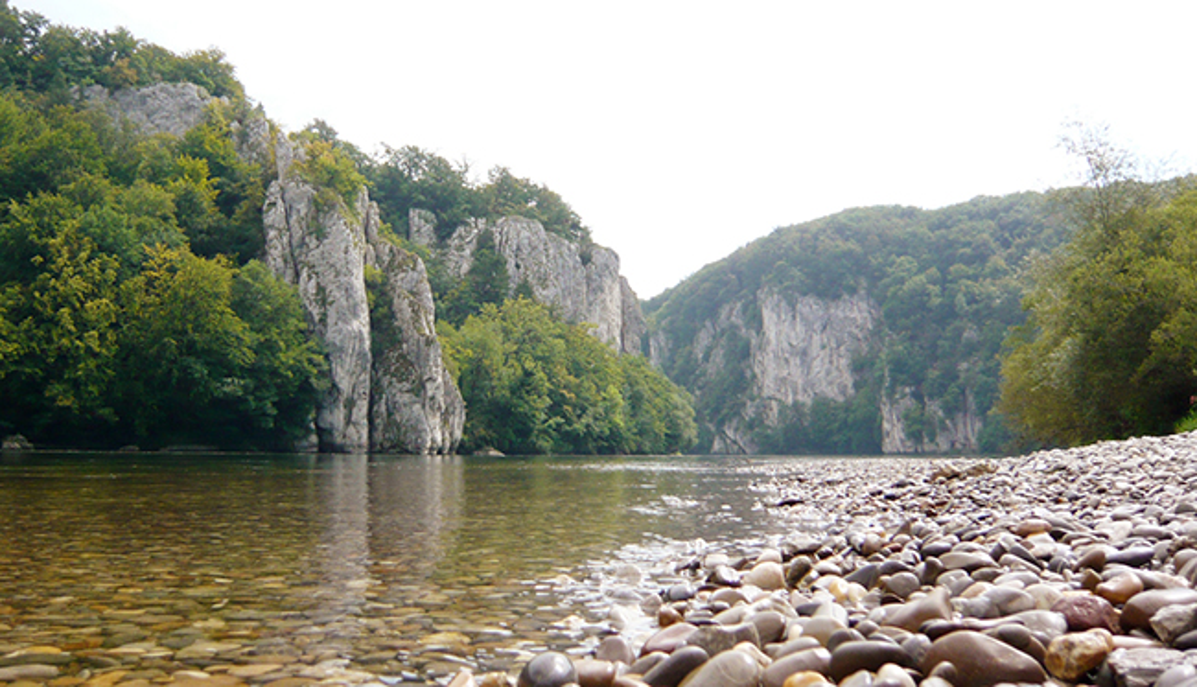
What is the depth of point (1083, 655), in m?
2.809
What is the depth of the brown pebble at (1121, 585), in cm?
359.6
